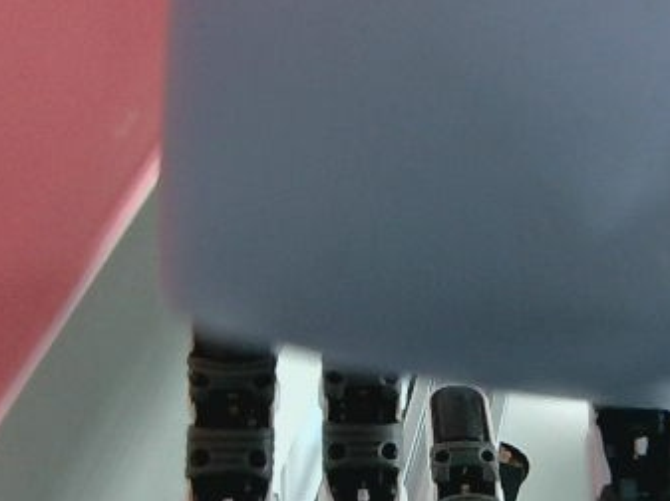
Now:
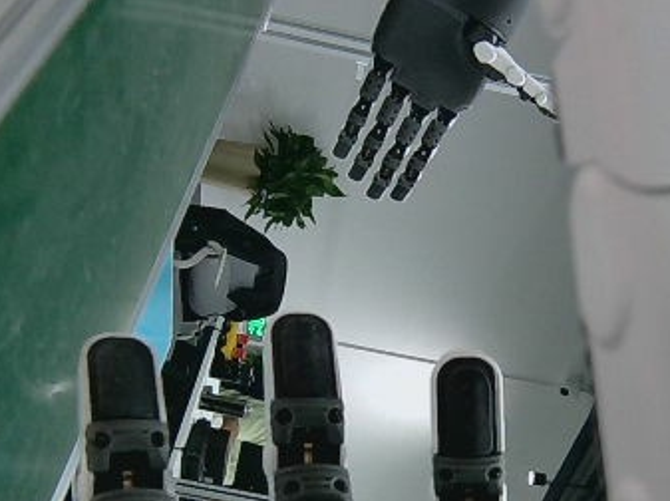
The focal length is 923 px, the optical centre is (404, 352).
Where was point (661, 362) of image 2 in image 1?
moved
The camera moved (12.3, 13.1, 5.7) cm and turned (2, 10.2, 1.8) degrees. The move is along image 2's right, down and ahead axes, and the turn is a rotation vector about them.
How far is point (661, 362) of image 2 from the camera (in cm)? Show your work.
Same point in image 1: it moved, so can't triangulate
Depth ≈ 8.1 cm
